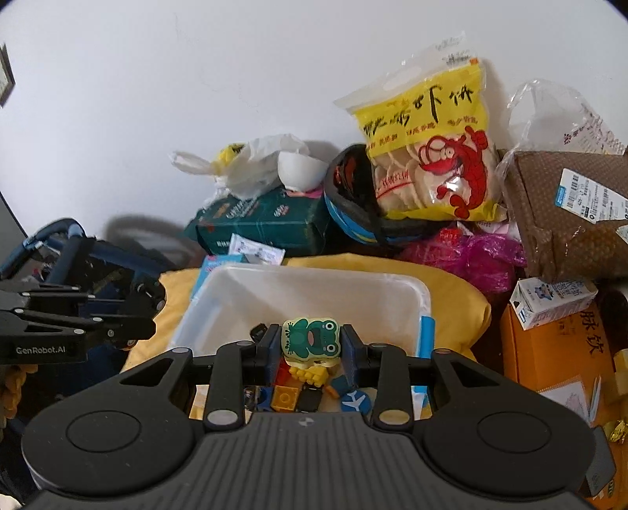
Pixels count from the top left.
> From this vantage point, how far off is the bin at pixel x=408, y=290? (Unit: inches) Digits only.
11.7
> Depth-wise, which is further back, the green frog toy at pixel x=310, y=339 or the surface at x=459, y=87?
surface at x=459, y=87
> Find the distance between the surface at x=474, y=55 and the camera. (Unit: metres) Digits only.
0.308
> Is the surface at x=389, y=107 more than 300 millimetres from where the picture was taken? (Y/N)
Y
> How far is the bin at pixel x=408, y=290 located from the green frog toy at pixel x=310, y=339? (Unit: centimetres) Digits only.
20.0
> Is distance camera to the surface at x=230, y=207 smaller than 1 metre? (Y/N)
Y
